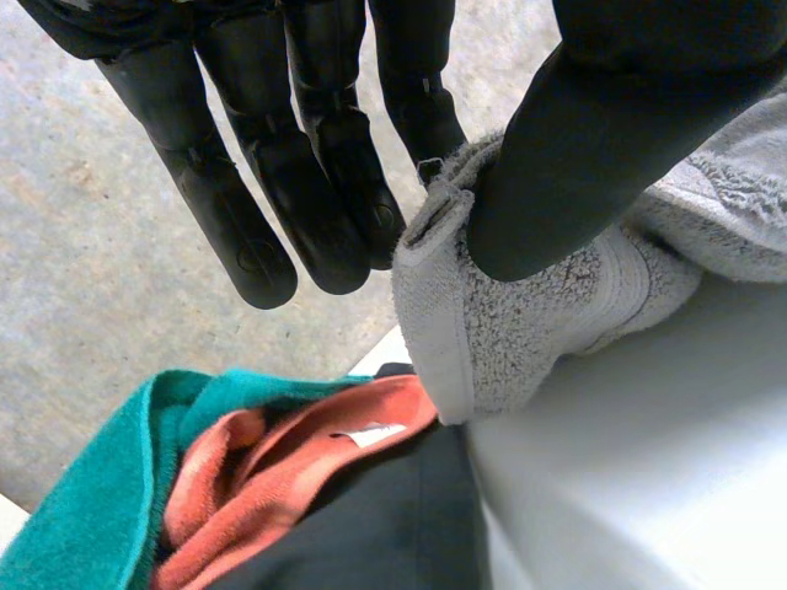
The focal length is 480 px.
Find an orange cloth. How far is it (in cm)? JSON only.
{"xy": [236, 498], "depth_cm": 28.5}
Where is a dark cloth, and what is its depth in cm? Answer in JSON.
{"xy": [391, 525], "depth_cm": 26.1}
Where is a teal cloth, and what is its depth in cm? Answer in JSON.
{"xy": [91, 535], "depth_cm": 27.8}
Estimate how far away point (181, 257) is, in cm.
60.8
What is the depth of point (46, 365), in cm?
57.0
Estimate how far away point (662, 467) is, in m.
0.24
